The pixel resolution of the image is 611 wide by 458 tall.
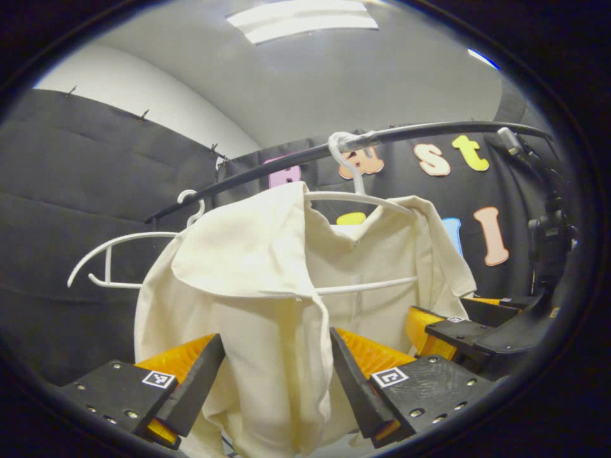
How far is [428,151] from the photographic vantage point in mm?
834

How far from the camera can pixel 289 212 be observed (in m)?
0.139

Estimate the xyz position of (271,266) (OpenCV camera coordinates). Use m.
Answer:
(-0.019, 0.025, 0.113)

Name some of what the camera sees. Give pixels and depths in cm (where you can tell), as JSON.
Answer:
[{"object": "cream shirt", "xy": [249, 255], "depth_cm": 12.0}, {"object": "black stand", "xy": [551, 241]}, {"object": "black rail", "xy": [249, 175], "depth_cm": 28.9}, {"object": "empty white hanger", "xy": [121, 239]}]

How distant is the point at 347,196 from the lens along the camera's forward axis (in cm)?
21.1

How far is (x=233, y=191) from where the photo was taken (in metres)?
1.165

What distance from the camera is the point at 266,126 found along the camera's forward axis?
2.589 metres

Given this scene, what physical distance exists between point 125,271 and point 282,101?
261.1 centimetres

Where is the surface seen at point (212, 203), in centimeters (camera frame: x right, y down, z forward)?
(-57.2, -18.2, 116.3)

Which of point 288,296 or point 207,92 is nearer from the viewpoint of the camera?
point 288,296

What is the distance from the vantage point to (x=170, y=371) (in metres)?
0.062

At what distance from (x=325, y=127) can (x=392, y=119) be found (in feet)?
3.141

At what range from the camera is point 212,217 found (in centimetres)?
13.7

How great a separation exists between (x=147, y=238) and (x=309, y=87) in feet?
7.873

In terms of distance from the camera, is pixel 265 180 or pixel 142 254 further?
pixel 265 180

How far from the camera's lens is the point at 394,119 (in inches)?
83.04

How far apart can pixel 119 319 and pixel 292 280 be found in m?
0.900

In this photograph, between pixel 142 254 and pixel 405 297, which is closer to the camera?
pixel 405 297
